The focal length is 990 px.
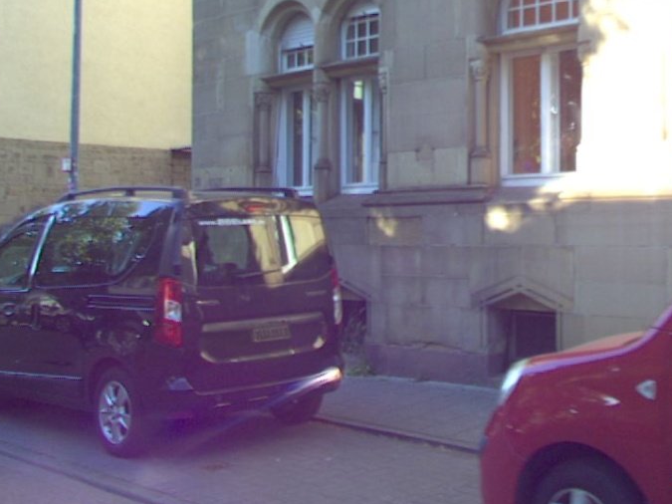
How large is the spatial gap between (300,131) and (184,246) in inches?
205

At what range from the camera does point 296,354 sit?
7.07 metres

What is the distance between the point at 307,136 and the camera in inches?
436

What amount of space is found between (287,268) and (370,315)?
2.94 meters

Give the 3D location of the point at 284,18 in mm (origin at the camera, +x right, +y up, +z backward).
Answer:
(-563, 2530, -11117)

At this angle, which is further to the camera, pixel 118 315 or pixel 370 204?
pixel 370 204

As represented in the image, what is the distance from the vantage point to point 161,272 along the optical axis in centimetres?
667

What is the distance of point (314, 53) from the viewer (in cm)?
1056

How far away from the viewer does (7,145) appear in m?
17.6

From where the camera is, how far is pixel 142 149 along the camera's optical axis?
1933 cm

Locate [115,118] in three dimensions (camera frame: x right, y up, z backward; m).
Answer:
(-4.04, 2.44, -18.98)

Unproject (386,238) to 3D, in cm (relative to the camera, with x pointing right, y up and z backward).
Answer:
(50, 13, -964)

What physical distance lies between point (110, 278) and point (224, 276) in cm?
98

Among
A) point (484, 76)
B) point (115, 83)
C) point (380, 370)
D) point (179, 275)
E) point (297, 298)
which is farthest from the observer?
point (115, 83)

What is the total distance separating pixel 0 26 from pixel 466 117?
11.2 metres

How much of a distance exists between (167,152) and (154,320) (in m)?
13.4

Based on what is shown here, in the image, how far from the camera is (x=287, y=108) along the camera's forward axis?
11.5 metres

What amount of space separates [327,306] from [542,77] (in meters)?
2.94

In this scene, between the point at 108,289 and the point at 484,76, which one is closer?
the point at 108,289

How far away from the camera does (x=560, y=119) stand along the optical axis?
8.83 metres

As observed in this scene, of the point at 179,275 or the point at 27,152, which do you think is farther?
the point at 27,152

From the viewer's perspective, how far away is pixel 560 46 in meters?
8.35

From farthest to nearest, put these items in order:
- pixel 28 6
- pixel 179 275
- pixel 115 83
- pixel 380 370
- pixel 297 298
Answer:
1. pixel 115 83
2. pixel 28 6
3. pixel 380 370
4. pixel 297 298
5. pixel 179 275
